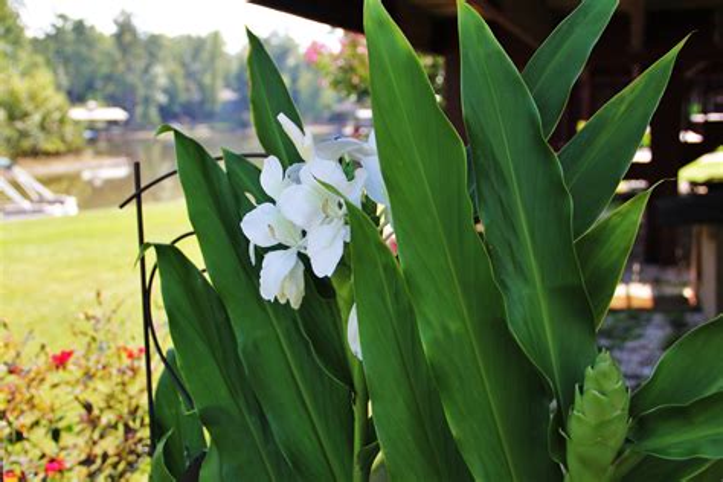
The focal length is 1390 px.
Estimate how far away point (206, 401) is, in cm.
160.3
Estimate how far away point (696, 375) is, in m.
1.388
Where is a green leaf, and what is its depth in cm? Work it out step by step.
Pixel: (612, 142)
Edge pixels: (574, 232), (684, 40)
Apparent size = sqrt((684 - 574)**2 + (232 - 40)**2) = 221 px
Actual size ~ 23.0 cm
Depth = focal length * actual size / apparent size = 1390 * 23.0 / 221 = 144.7 cm
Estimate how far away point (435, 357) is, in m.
1.379
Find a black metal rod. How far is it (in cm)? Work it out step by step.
Pixel: (145, 304)
Edge pixels: (136, 160), (151, 453)
Apparent size = sqrt((151 - 136)**2 + (453 - 160)**2) = 293 px
Actual size ~ 37.5 cm
Depth = focal length * actual size / apparent size = 1390 * 37.5 / 293 = 177.9 cm
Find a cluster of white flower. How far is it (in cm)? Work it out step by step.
Pixel: (308, 209)
Edge pixels: (264, 298), (345, 138)
Apparent size = sqrt((345 - 264)**2 + (298 - 138)**2) = 179 px
Actual size ~ 18.6 cm
Depth = focal length * actual size / apparent size = 1390 * 18.6 / 179 = 144.4 cm
